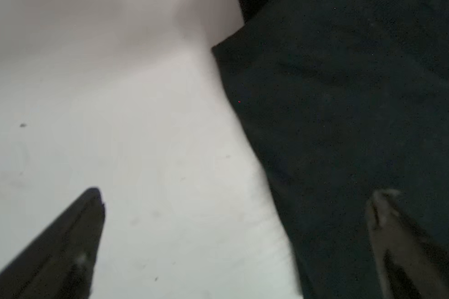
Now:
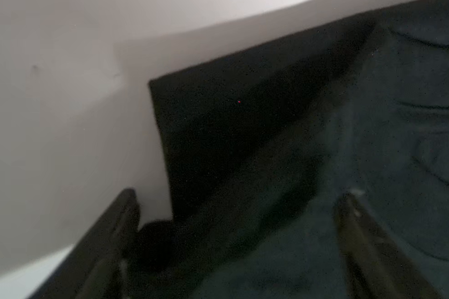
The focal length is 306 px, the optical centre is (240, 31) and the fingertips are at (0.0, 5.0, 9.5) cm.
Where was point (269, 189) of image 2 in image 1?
[300, 11]
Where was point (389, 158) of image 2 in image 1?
[398, 0]
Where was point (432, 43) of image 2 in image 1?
out of view
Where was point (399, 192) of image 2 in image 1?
[410, 27]
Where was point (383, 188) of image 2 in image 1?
[395, 21]
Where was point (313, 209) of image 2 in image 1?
[336, 27]
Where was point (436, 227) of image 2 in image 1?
out of view
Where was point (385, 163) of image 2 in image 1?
[394, 3]
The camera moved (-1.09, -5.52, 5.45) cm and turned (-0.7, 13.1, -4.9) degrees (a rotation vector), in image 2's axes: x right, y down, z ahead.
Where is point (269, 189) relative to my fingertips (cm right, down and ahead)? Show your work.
Same point in image 1: (300, 11)
Lens distortion: small
Corrected for the turn = (300, 11) rotated by (0.7, -13.1, 4.9) degrees = (231, 10)
Parallax in y = 10 - 189 = -179 px
Pixels from centre = 10 - 31 = -21 px
Depth = (focal length × move down - pixels from centre × move ahead) / parallax = (306 × (-5.52) - (-21) × 5.45) / (-179) = (-1689.12 - (-114.45)) / (-179) = -1574.67 / (-179) = 8.8 cm
Right of the camera ≈ 0.9 cm
Down from the camera ≈ 4.3 cm
Offset = (right, down, depth) - fingertips = (0.9, 4.3, 8.8) - (0.0, 5.0, 9.5) = (0.9, -0.7, -0.7) cm
Between the fingers? yes
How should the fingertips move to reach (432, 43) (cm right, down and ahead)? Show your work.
Same point in image 1: out of view, so can't triangulate
Depth by eye ≈ 12.0 cm
Right of the camera = (x - centre x) × depth / focal length = (432 - 240) × 12.0 / 306 = 7.5 cm
Down from the camera = (y - centre y) × depth / focal length = (43 - 31) × 12.0 / 306 = 0.5 cm
Offset = (right, down, depth) - fingertips = (7.5, 0.5, 12.0) - (0.0, 5.0, 9.5) = (7.5, -4.5, 2.5) cm
Between the fingers? no
